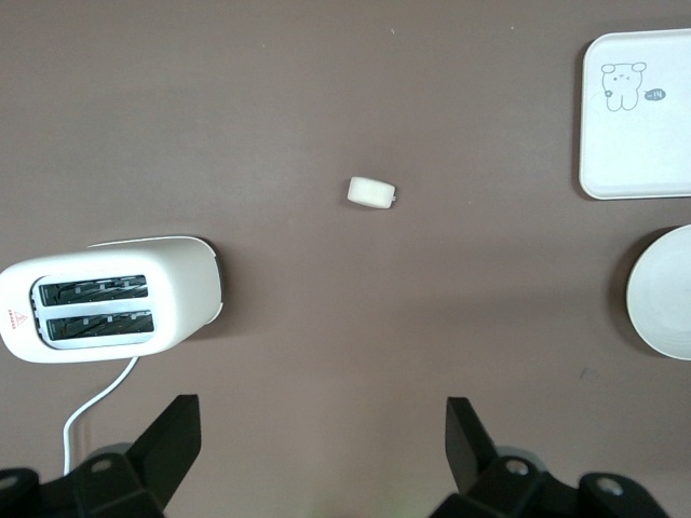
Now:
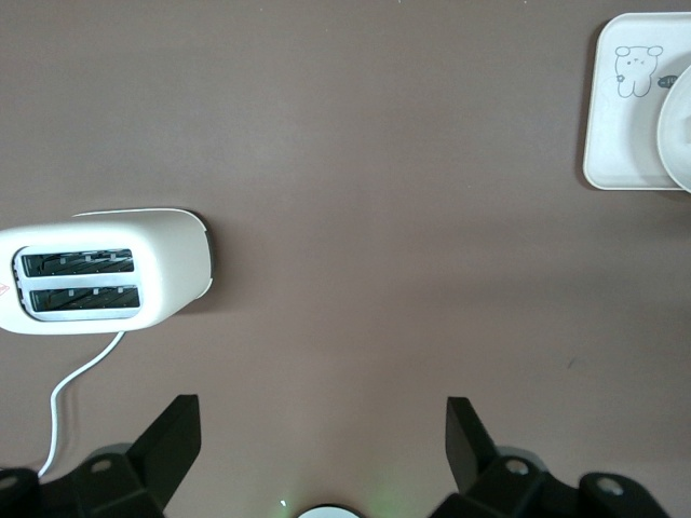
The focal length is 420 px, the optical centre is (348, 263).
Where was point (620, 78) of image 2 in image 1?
[608, 93]
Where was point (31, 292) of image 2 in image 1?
[48, 322]
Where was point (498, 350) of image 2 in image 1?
[508, 363]
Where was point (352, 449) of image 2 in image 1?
[367, 471]
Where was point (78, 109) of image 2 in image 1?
[91, 145]
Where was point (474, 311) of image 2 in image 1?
[482, 324]
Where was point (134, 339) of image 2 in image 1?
[148, 364]
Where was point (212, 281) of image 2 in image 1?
[222, 305]
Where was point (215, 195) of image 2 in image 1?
[224, 222]
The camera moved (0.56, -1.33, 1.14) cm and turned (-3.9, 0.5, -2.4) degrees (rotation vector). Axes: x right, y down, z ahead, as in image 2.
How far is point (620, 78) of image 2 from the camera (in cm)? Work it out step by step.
Same point in image 1: (608, 93)
Lens distortion: small
Corrected for the turn = (608, 93) rotated by (3.9, -0.5, 2.4) degrees = (618, 71)
Disparity in y = 71 − 78 = -7 px, too small to triangulate
Depth ≈ 54.8 cm
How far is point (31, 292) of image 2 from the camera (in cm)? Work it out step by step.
Same point in image 1: (48, 322)
Lens distortion: small
Corrected for the turn = (48, 322) rotated by (3.9, -0.5, 2.4) degrees = (43, 281)
Disparity in x = 43 − 31 = 12 px
Pixels from centre = 43 − 348 = -305 px
Depth = (focal length × move right − pixels from centre × move ahead) ÷ disparity = (420 × 0.56 − (-305) × 1.14) ÷ 12 = (235.2 − (-347.7)) ÷ 12 = 582.9 ÷ 12 = 48.6 cm
